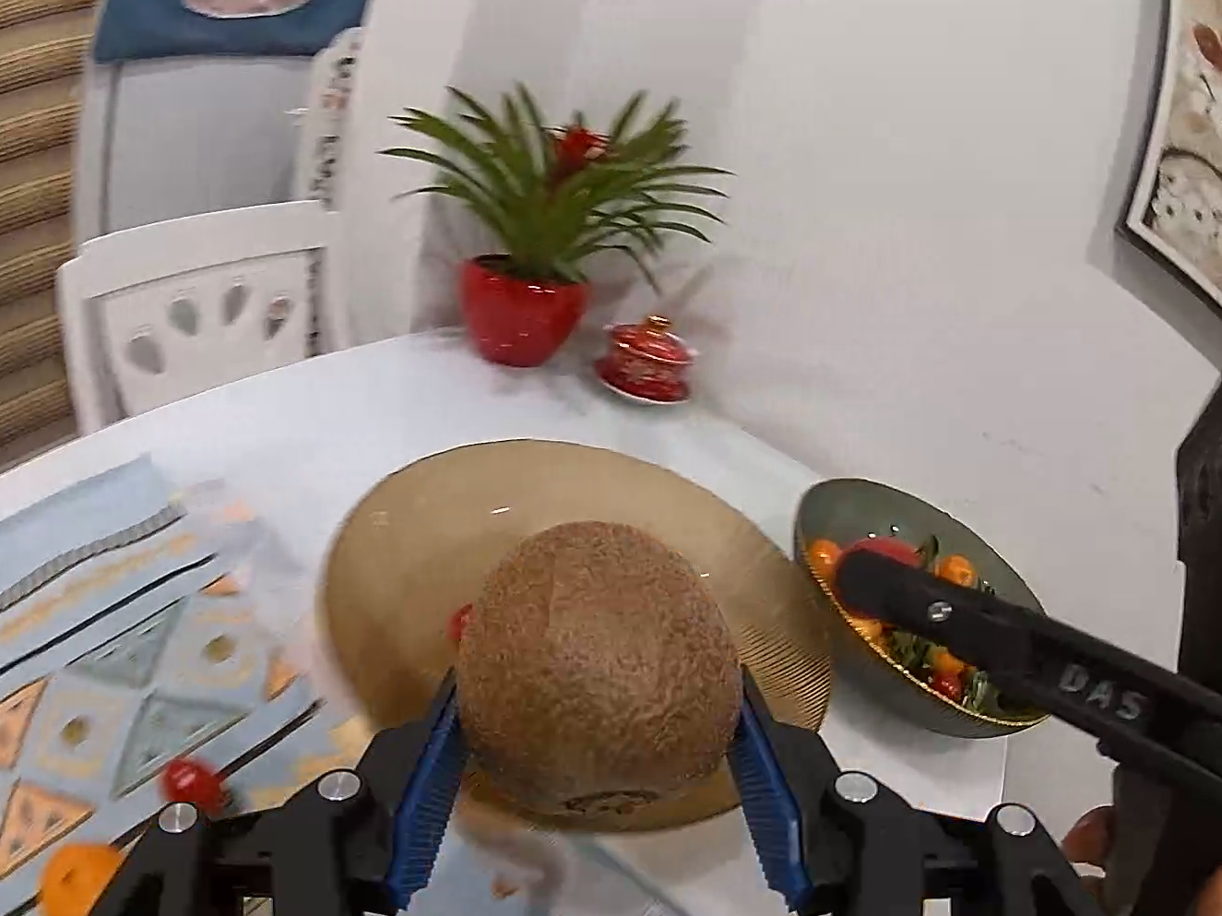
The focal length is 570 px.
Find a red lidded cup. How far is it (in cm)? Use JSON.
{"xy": [647, 365], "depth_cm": 59.4}
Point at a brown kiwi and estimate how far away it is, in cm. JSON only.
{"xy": [595, 656], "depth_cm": 8.4}
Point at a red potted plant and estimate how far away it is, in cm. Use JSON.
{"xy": [526, 319], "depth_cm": 59.2}
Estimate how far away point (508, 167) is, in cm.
48.1
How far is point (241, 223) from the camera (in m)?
0.48
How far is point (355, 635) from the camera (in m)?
0.25
